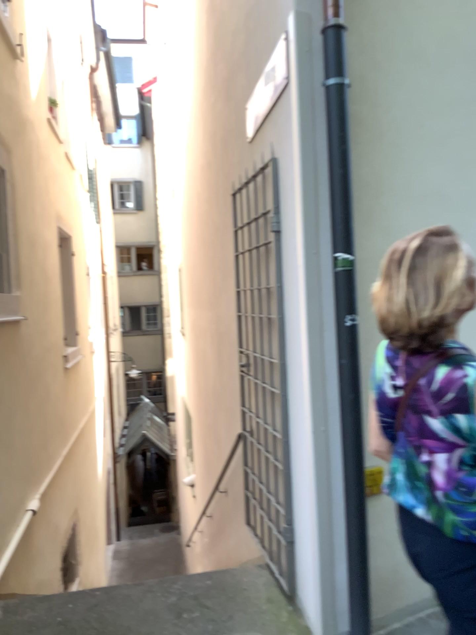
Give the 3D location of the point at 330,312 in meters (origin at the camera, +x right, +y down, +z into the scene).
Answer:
(0.36, -0.01, 2.08)

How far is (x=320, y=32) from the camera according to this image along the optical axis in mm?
2109

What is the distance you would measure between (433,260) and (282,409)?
1.54 meters

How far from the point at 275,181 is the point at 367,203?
1.62ft

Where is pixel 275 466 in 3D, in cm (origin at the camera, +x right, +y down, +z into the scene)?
(19, 78, 271)

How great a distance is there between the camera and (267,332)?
2707 millimetres

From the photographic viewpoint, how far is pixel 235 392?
4285mm

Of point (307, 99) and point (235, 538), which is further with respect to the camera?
point (235, 538)

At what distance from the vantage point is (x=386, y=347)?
1.25m

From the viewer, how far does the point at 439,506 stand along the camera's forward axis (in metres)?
1.15

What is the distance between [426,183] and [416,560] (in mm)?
1718

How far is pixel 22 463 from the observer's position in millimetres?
4090

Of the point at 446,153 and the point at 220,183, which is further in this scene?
the point at 220,183

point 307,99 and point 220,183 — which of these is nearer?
point 307,99

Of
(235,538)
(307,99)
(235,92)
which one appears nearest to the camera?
(307,99)

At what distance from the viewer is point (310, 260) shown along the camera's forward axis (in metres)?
2.09

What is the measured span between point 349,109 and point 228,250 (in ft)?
6.36

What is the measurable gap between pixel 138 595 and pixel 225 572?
0.46 meters

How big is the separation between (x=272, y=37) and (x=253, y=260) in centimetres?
113

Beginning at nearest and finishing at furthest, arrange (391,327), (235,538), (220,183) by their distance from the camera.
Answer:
(391,327) < (220,183) < (235,538)

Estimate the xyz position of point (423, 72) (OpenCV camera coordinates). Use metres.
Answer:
(0.84, -1.11, 2.38)

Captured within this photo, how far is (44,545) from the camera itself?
176 inches

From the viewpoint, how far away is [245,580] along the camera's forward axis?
271cm
